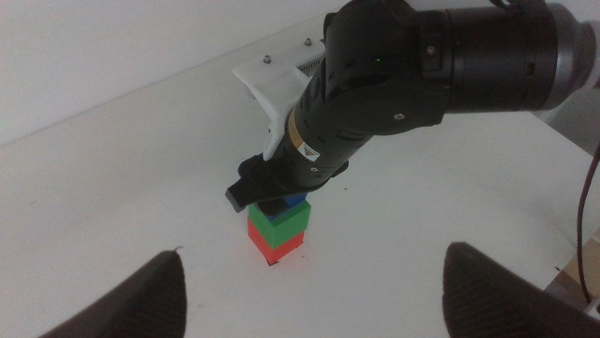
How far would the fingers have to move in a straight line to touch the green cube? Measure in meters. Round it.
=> 0.34
